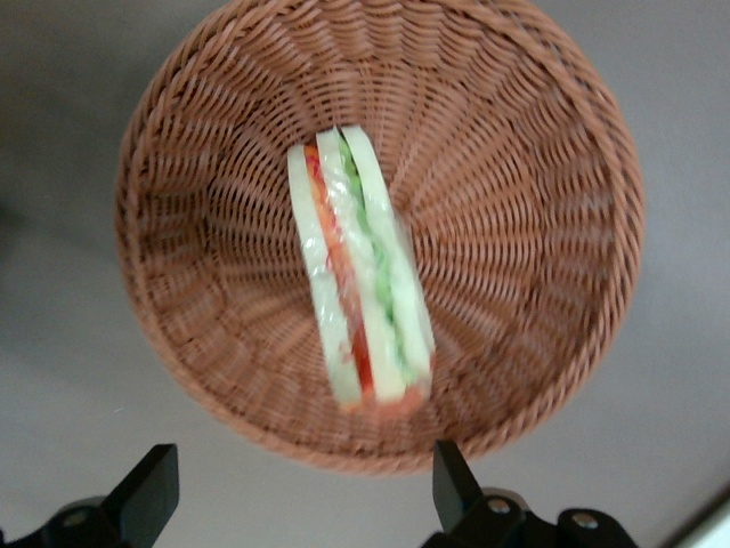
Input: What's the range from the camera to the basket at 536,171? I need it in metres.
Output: about 0.260 m
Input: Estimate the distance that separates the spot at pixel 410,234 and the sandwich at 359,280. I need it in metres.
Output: about 0.097 m
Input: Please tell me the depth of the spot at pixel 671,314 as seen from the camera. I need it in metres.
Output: about 0.302 m
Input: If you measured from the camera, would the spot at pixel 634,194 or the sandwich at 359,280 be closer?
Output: the sandwich at 359,280
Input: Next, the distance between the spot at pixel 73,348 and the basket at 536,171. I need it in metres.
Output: about 0.352 m
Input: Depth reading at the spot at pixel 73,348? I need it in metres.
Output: about 0.335 m
